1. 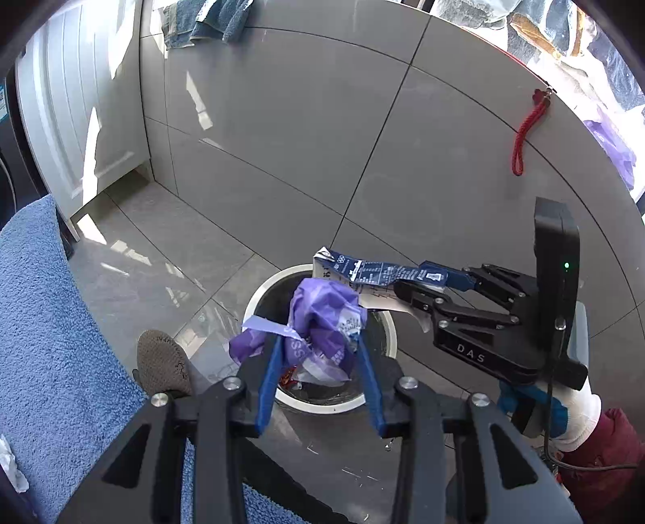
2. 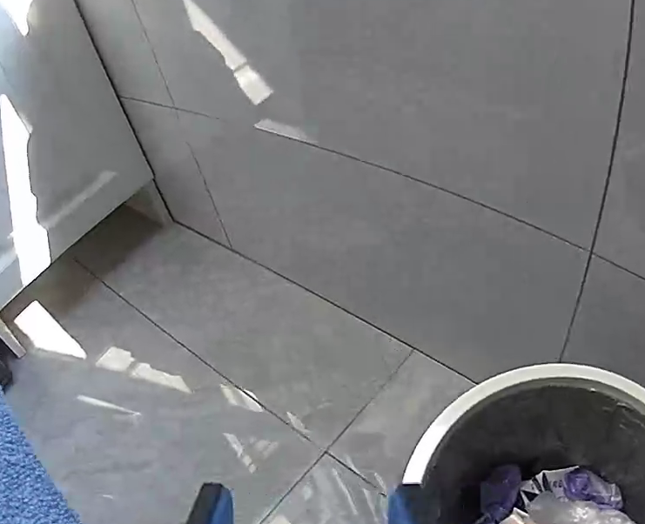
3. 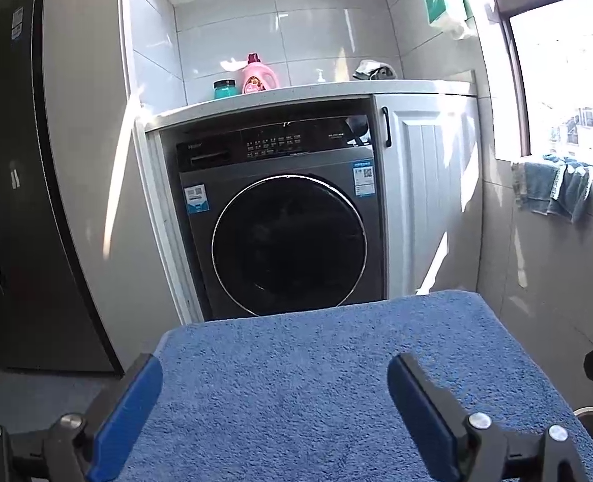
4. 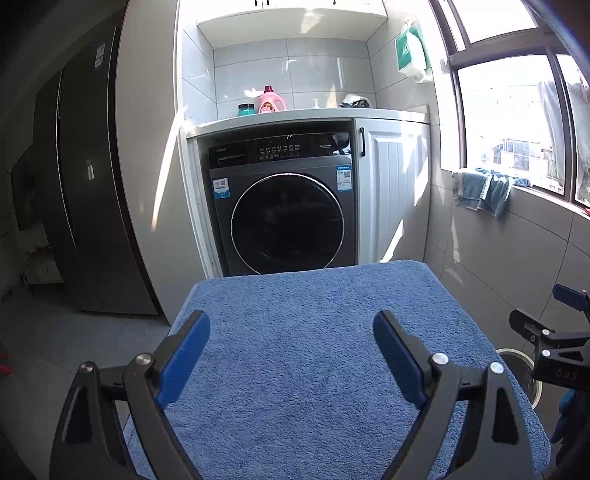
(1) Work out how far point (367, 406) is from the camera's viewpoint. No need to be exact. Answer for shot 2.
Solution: Approximately 70cm
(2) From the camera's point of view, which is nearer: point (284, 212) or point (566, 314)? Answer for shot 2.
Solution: Point (566, 314)
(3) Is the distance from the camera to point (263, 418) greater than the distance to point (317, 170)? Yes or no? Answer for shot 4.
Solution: No
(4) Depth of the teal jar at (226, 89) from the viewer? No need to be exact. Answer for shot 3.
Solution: Approximately 130cm
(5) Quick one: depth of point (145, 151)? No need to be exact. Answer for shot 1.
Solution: Approximately 66cm
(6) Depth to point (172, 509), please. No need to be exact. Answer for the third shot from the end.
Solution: Approximately 63cm
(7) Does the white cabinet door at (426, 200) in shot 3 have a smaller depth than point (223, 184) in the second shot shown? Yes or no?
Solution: No
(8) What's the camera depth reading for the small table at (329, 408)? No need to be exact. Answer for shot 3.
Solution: Approximately 34cm
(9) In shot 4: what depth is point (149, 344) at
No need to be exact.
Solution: Approximately 95cm
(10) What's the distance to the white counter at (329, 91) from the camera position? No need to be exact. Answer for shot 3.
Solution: Approximately 86cm
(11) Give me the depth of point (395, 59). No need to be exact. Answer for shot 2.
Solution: Approximately 44cm
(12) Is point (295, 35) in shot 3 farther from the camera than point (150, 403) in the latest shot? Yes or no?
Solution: Yes
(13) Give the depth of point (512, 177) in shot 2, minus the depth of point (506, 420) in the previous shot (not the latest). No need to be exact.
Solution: 18cm
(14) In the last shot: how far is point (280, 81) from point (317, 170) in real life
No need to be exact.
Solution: Approximately 91cm
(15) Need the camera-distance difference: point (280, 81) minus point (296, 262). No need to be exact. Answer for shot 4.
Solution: Approximately 22cm
